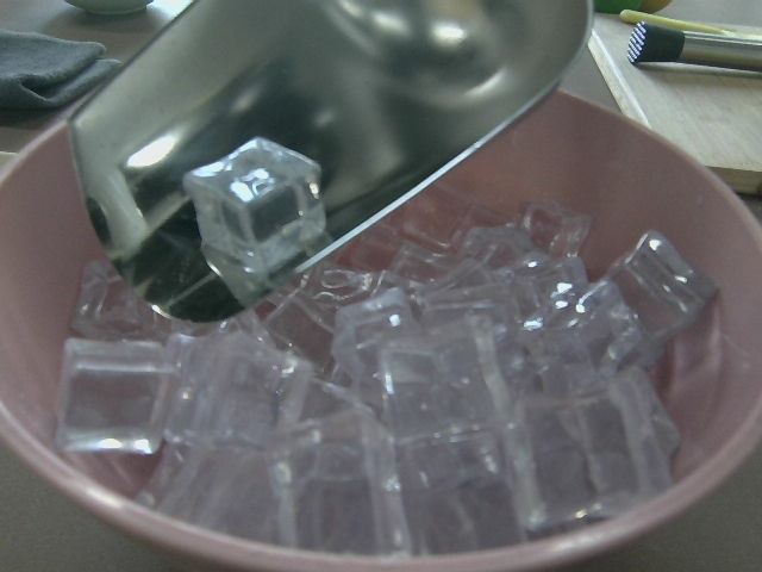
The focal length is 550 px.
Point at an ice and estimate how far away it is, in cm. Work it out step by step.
Pixel: (260, 213)
Edges: (203, 246), (318, 187)
Span in the image = √((318 - 203)² + (246 - 187)²) = 129 px
Real span ≈ 3.3 cm
Distance from the camera = focal length · real span / span in the image = 550 · 3.3 / 129 = 14.1 cm
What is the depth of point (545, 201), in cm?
21.7
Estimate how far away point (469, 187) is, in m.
0.23
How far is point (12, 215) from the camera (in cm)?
14.2
